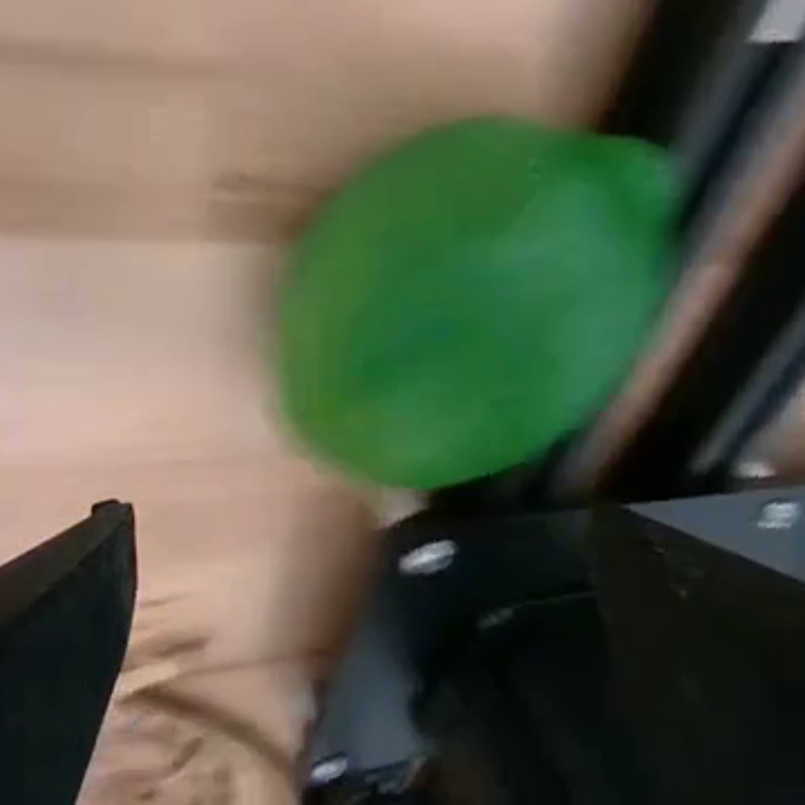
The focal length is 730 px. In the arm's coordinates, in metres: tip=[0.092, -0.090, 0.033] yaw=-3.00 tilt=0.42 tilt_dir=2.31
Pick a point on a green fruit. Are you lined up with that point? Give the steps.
Green fruit: at (479, 302)
Where the gripper would land: (346, 458)
Gap right in the image ≈ 0.017 m
Gap up in the image ≈ 0.030 m
Image right, in the arm's axes = (cos(yaw), sin(yaw)) = (cos(-3.00), sin(-3.00)) = (-0.990, -0.141)
Image up, in the arm's axes = (-sin(yaw), cos(yaw)) = (0.141, -0.990)
Move = gap right · image right + gap up · image up = 0.017 · (-0.990, -0.141) + 0.030 · (0.141, -0.990) = (-0.013, -0.032) m
New position = tip + move = (0.092, -0.090) + (-0.013, -0.032) = (0.079, -0.122) m
Length of the move = √((-0.013)² + (-0.032)²) = 0.035 m
Lined up (within 0.02 m)? 0.035 ≥ 0.02, so no
